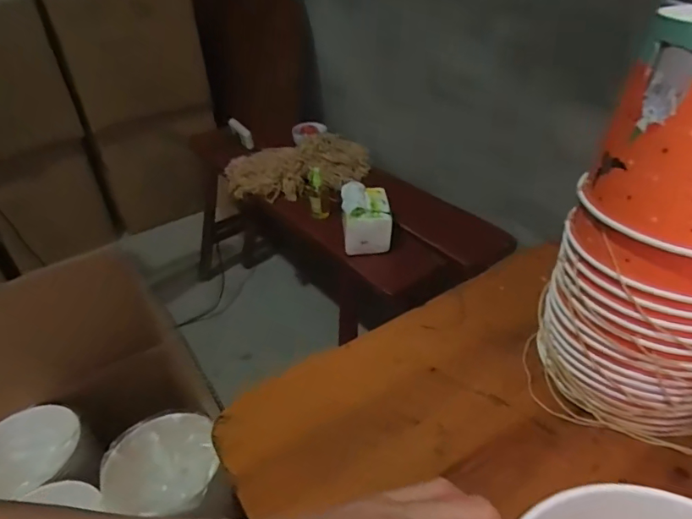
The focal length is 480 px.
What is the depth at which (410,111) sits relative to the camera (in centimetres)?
122.9

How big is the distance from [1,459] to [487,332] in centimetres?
72.1

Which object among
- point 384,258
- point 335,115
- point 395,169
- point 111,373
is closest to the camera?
point 111,373

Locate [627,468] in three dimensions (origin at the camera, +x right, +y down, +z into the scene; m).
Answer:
(0.232, 0.173, 0.398)

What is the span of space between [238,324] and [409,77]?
37.09 inches

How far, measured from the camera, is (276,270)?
5.761ft

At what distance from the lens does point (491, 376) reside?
0.485 m

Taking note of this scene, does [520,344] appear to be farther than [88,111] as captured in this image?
No

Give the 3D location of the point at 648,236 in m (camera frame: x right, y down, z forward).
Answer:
(0.213, -0.016, 0.340)

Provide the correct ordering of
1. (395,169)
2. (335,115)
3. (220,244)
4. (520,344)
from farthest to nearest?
(335,115) > (220,244) > (395,169) > (520,344)

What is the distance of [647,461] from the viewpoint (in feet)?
1.320

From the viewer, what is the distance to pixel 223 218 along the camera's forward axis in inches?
63.04

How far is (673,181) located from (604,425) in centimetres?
22.9

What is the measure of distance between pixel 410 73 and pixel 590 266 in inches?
35.95

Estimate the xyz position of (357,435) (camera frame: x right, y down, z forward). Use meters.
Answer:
(0.010, 0.156, 0.428)

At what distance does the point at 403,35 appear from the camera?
3.751ft

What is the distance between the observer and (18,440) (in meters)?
0.725

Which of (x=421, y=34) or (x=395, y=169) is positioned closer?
(x=421, y=34)

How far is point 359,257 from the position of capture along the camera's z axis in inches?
39.16

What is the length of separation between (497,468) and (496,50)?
889mm

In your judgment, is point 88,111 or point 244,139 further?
point 88,111

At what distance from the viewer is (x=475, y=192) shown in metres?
1.175

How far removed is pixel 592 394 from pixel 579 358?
3.4 centimetres
